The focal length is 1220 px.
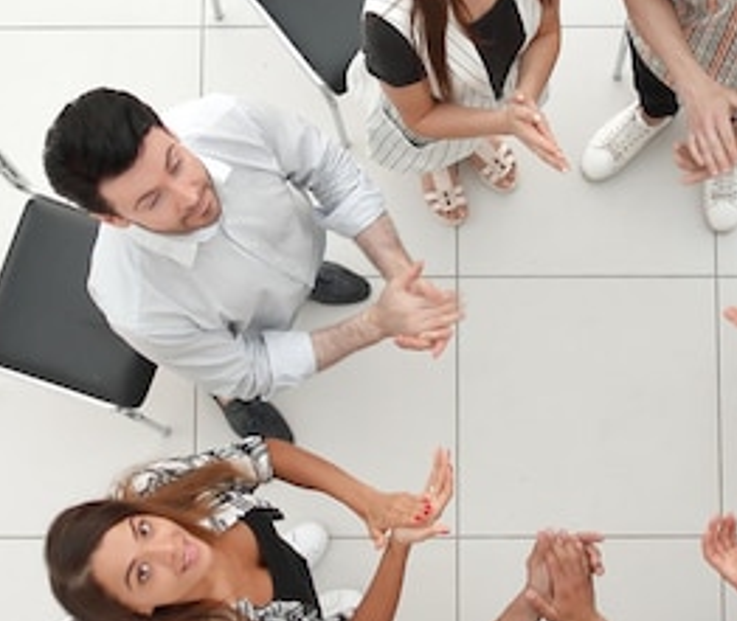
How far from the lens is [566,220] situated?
328cm

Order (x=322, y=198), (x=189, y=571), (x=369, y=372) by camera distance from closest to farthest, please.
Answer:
(x=189, y=571) → (x=322, y=198) → (x=369, y=372)

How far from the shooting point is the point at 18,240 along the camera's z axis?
118 inches

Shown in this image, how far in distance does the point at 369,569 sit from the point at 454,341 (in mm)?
639

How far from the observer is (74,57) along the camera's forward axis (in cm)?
356

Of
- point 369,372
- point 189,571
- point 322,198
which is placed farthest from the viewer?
point 369,372

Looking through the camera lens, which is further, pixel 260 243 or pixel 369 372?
pixel 369 372

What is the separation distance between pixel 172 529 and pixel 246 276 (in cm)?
53

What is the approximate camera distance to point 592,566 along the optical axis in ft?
8.45

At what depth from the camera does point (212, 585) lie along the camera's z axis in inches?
93.3

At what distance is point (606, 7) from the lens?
133 inches

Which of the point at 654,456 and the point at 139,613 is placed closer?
the point at 139,613

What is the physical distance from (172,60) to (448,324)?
4.64 ft

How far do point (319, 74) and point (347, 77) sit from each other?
85 mm

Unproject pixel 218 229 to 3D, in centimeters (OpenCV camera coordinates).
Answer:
(-28, -16, 246)

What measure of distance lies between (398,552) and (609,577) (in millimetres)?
768

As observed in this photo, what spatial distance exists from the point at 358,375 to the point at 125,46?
44.4 inches

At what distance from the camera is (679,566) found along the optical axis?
3.08 m

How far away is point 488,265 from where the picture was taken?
3.29 meters

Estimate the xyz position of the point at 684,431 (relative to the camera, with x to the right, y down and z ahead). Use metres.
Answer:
(0.84, 0.32, 3.14)

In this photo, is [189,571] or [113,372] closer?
[189,571]

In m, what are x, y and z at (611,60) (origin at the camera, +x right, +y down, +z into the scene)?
(0.68, -0.70, 3.37)

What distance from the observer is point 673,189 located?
3.26m
